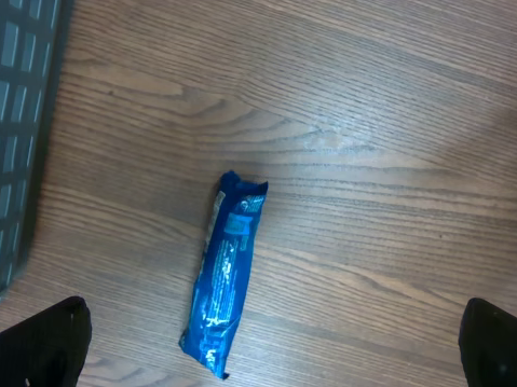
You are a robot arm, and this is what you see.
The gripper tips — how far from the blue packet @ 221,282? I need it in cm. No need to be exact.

22 cm

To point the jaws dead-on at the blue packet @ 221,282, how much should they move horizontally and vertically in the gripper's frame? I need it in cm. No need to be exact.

4 cm to the left and 13 cm down

